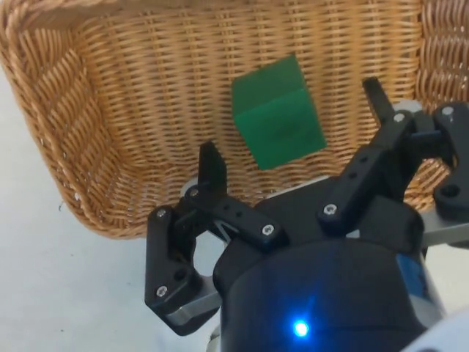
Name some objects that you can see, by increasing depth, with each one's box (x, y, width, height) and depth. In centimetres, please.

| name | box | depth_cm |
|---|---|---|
| green cube | [232, 55, 94, 114] | 28.7 |
| brown wicker basket | [0, 0, 469, 238] | 33.7 |

